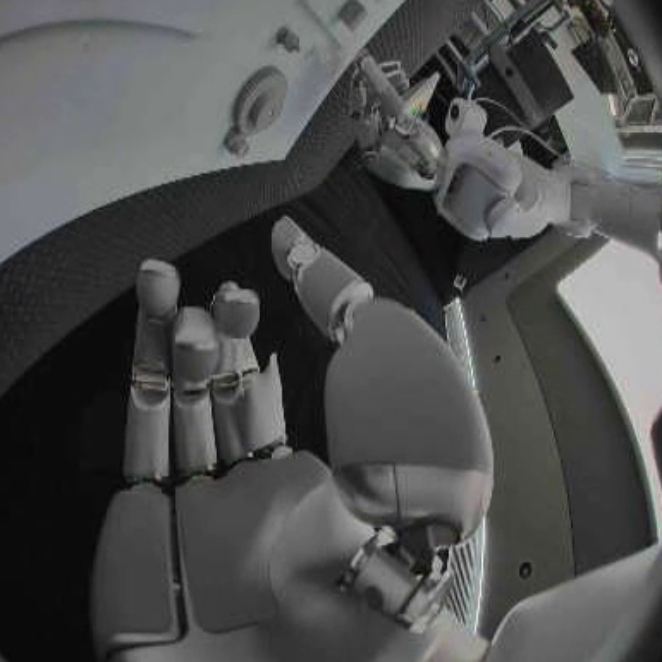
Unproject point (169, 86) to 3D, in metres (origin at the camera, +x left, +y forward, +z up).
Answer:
(0.095, 0.088, 0.123)

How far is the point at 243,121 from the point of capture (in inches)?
6.41

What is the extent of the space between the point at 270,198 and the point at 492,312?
8.672 ft

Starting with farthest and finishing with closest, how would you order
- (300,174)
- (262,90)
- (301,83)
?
(300,174)
(301,83)
(262,90)

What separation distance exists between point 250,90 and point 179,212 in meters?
0.134

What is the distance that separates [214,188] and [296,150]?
7.10 inches

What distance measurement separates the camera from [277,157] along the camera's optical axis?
312mm

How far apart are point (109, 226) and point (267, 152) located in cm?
21.9

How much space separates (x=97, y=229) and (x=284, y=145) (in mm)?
270

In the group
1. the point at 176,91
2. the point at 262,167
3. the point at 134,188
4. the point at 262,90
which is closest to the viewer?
the point at 176,91

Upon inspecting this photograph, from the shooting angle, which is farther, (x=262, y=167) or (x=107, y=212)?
(x=262, y=167)

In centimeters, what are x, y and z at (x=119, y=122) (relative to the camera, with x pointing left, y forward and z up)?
(11.9, 7.4, 9.9)

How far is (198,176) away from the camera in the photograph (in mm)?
193

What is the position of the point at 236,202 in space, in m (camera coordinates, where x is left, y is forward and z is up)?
(0.144, 0.318, 0.163)

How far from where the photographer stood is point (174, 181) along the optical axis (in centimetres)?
16.5

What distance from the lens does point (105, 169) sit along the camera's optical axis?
86 mm

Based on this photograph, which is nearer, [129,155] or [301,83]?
[129,155]

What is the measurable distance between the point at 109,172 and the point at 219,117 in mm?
100

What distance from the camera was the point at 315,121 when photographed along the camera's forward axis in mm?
313

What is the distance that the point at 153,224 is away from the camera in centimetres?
18.0

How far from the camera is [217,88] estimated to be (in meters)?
0.122

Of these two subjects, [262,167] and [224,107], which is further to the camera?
[262,167]

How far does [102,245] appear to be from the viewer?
0.128 m
